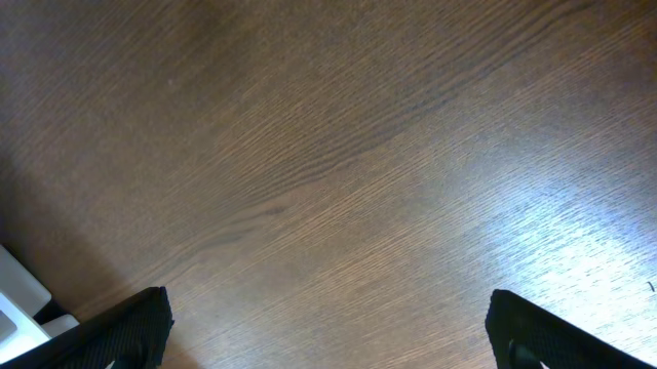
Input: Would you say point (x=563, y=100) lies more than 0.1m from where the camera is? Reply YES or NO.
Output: YES
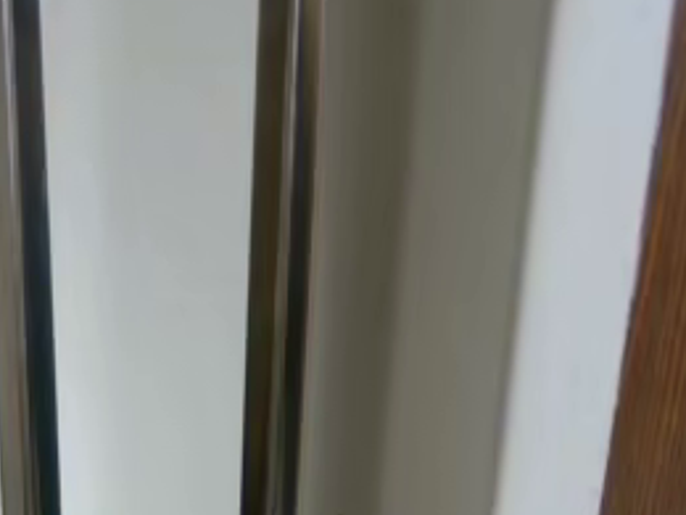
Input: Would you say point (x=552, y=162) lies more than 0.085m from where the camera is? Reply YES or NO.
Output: YES
